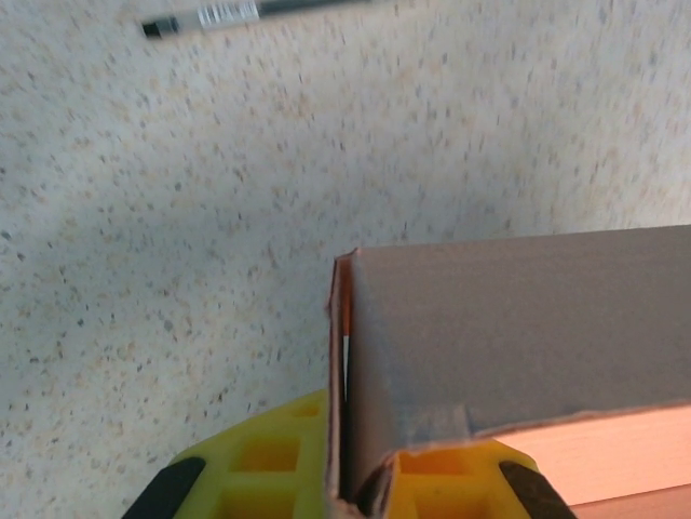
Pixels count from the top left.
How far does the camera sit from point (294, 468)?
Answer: Along the camera's viewing axis, point (294, 468) is 2.9 in out.
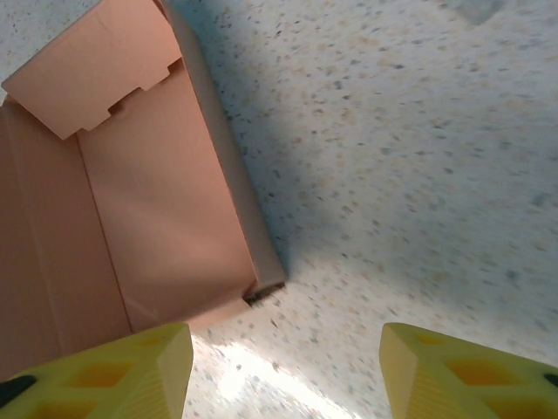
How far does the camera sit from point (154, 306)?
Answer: Along the camera's viewing axis, point (154, 306) is 7.4 in out.
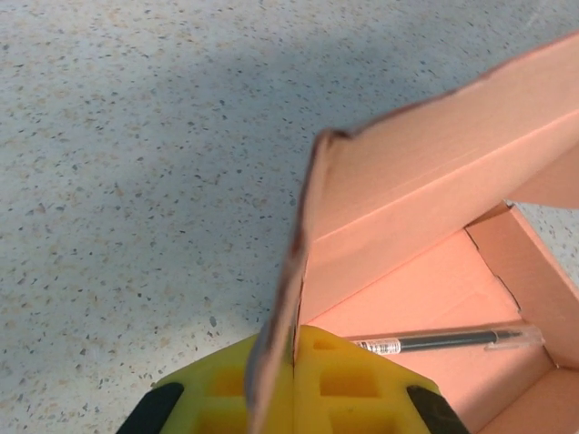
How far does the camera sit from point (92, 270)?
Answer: Along the camera's viewing axis, point (92, 270) is 7.4 in out.
